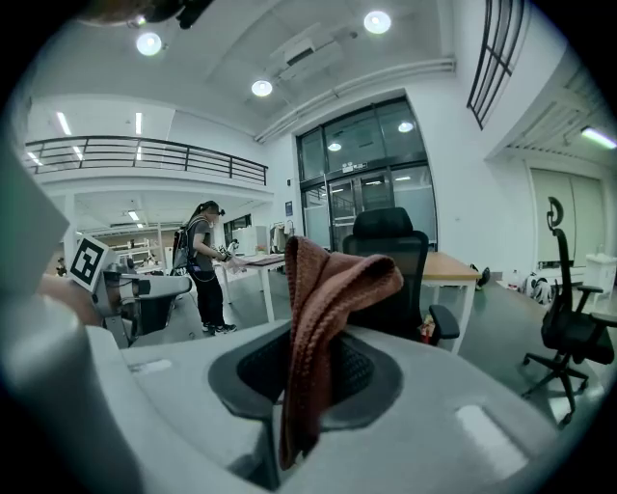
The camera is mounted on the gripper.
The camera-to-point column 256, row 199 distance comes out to 422 cm.
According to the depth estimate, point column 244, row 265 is 164 cm from the camera.
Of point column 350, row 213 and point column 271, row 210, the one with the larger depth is point column 271, row 210.
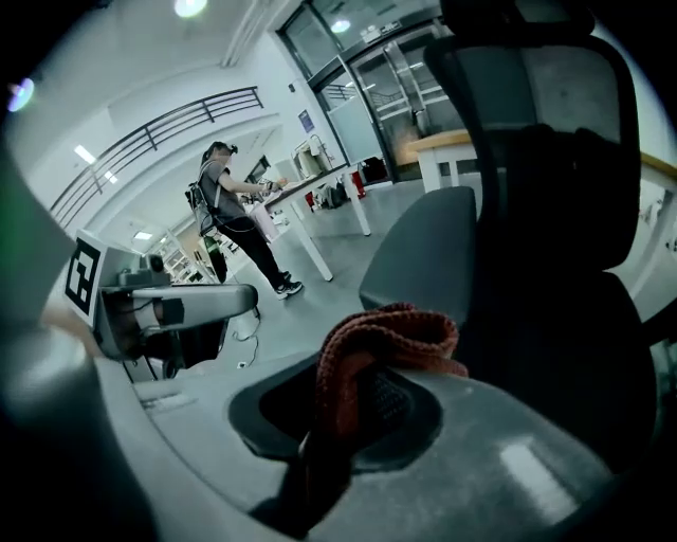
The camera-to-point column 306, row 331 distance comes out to 104 cm.
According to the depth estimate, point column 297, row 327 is 110 cm from the camera.
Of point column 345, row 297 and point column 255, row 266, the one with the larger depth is point column 255, row 266.
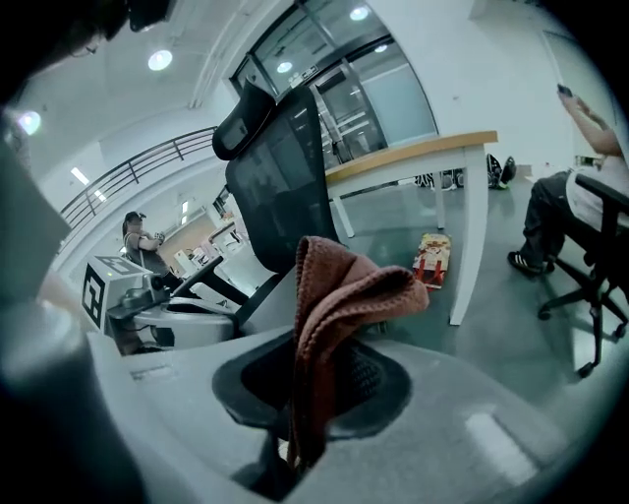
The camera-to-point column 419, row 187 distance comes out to 192 cm.
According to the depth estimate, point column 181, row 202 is 375 cm from the camera.
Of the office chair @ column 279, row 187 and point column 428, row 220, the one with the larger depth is point column 428, row 220.
